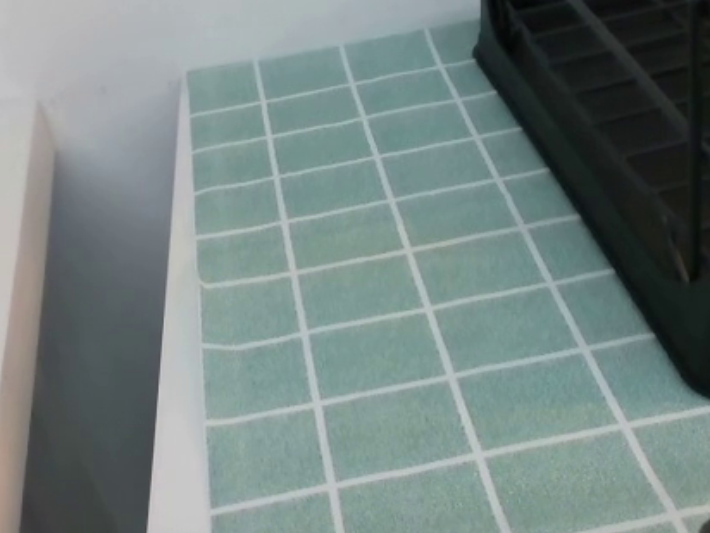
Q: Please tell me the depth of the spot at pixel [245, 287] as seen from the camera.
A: 0.451 m.
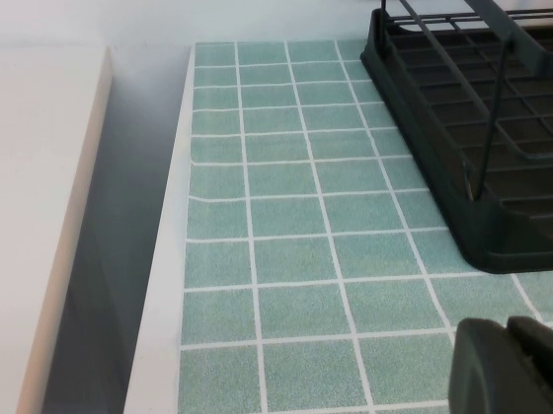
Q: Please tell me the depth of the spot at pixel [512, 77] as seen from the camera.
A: 0.529 m.
